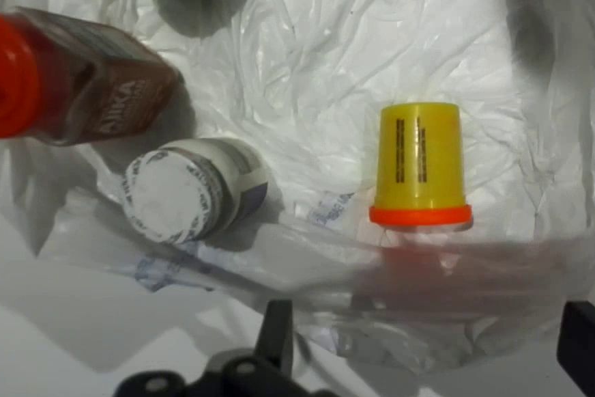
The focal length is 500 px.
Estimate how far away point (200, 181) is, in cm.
20.3
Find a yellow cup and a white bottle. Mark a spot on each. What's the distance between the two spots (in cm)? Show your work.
Yellow cup: at (421, 188), depth: about 22.9 cm
White bottle: at (196, 182), depth: about 20.2 cm
Gap in the image plane: about 9.5 cm
Depth gap = 22.9 - 20.2 = 2.7 cm
Total distance = sqrt(gap in the image plane^2 + depth gap^2) = sqrt(9.5^2 + 2.7^2) = 9.9 cm
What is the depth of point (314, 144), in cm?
26.8
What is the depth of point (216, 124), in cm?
27.5
